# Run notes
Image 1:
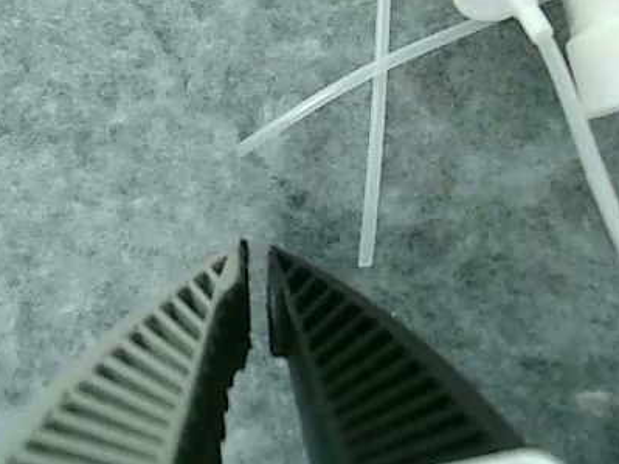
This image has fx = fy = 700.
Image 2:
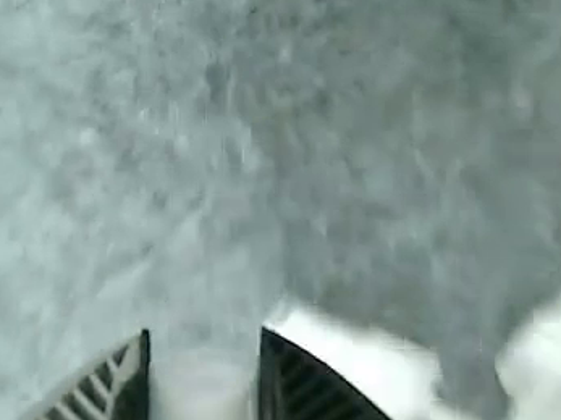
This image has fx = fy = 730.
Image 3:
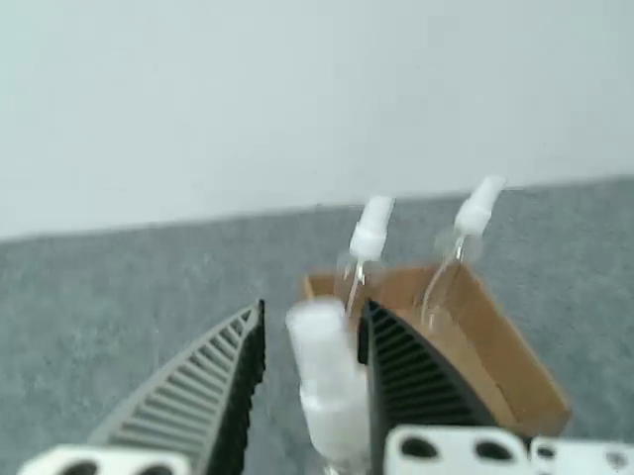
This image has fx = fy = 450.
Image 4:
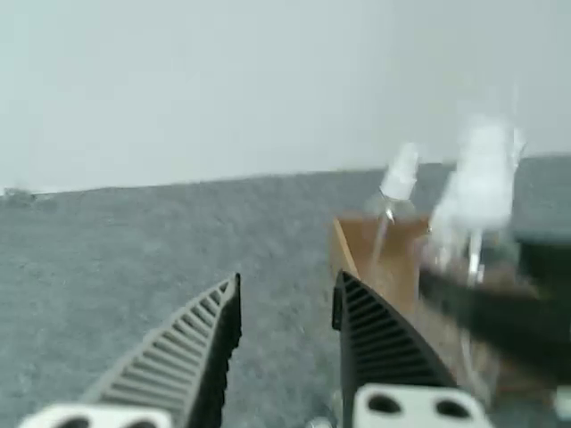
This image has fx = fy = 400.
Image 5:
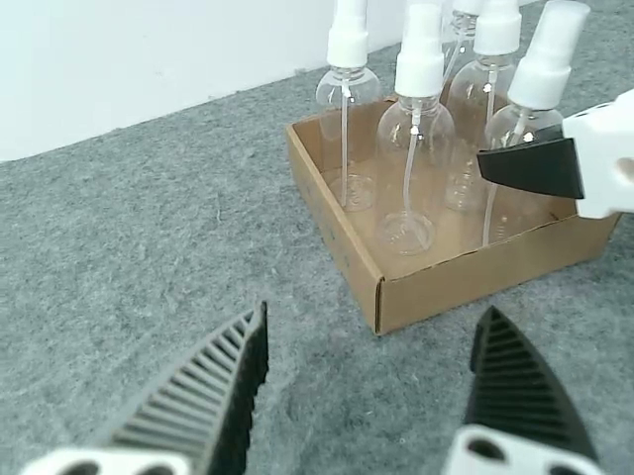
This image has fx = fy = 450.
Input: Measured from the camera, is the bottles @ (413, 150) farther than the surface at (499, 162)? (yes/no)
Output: Yes
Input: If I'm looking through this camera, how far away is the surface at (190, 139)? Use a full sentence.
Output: From the look of it, the surface at (190, 139) is 37.1 cm from the camera.
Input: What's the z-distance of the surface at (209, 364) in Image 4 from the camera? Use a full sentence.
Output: Looking through the camera, the surface at (209, 364) in Image 4 is about 8.9 cm away.
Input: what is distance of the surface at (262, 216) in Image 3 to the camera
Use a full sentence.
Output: The distance from the camera to the surface at (262, 216) in Image 3 comes out to 50.9 cm.
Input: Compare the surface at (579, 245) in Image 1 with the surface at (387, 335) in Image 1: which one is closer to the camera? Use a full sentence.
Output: From the camera's viewpoint, the closer of the surface at (579, 245) in Image 1 and the surface at (387, 335) in Image 1 is the surface at (387, 335) in Image 1.
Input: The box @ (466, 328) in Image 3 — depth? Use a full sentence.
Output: The box @ (466, 328) in Image 3 sits 39.0 cm from the camera.
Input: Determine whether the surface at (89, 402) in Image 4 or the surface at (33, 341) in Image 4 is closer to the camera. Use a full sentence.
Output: Comparing how far the surface at (89, 402) in Image 4 and the surface at (33, 341) in Image 4 are from the camera, the nearer is the surface at (89, 402) in Image 4.
